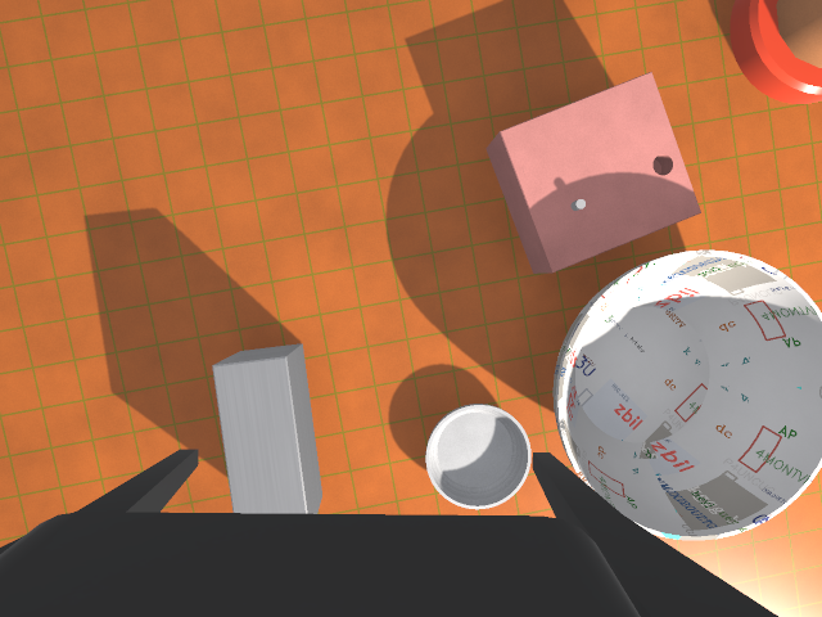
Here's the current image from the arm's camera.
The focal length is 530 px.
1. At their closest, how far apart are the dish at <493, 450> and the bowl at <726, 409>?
23 mm
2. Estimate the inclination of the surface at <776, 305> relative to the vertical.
18 deg
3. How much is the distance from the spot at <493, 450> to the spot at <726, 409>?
142 mm
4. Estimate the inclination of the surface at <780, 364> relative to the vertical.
26 deg
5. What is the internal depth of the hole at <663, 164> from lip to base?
12 mm
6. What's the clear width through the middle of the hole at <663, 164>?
11 mm
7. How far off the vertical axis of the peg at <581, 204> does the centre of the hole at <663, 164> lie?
52 mm
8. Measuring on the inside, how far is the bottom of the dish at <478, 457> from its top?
14 mm
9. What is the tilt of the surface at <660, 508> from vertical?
20 deg
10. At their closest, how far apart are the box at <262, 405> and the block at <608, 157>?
144 mm
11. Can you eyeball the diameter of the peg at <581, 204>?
5 mm
